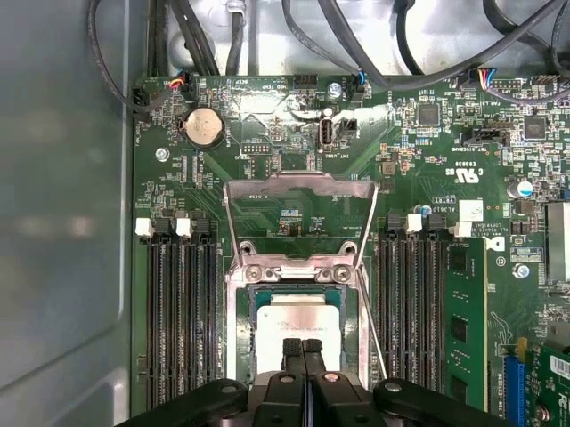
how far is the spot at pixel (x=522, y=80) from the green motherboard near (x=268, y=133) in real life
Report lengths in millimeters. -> 143 mm.
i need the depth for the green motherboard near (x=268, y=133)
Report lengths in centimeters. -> 19.3 cm.
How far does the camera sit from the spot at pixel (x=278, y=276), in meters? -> 0.186 m.
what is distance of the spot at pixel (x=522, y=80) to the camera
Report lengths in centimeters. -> 19.3 cm.
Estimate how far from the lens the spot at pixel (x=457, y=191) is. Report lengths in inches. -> 7.5 in.
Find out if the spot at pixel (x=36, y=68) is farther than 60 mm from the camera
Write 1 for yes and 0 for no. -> 1
